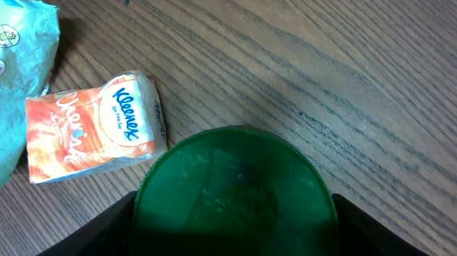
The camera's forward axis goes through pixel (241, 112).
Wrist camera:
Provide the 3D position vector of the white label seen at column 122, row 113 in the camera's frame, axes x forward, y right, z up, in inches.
(5.5, -2.5, 0.0)
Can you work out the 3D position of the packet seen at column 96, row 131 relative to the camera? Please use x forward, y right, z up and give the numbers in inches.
(5.5, -3.1, -0.4)
